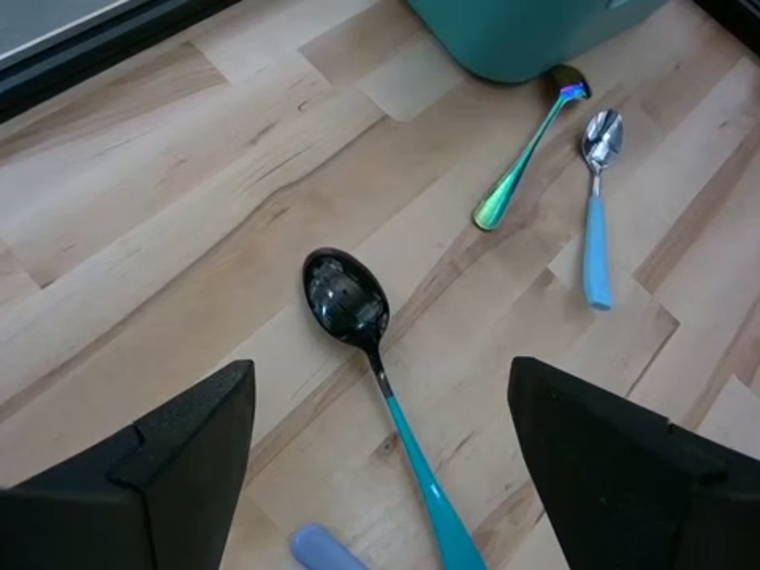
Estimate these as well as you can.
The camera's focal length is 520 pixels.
Prompt: Were the iridescent green spoon at pixel (573, 87) moved across to the gripper's other side, would it appear right of the gripper in the image?
Response: no

Prompt: If you were moving the blue handle at pixel (594, 250) instead, would you move it right or left, as the camera sees it, to put it dead centre?
Response: left

Prompt: Would it be a mistake to describe the blue handle at pixel (594, 250) as being to the left of the teal-handled spoon at pixel (349, 303) in this photo?
Response: yes

Prompt: When passing the teal-handled spoon at pixel (349, 303) over to the iridescent green spoon at pixel (573, 87), does the object travel leftward in the photo?
Response: no

